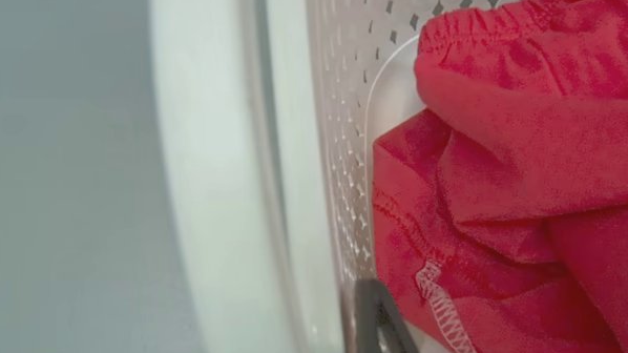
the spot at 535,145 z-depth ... 131mm
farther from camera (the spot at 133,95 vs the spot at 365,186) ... the spot at 133,95
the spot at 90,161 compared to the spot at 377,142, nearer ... the spot at 377,142
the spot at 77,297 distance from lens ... 208mm
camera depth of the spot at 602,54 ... 154mm
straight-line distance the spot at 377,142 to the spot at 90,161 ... 128mm
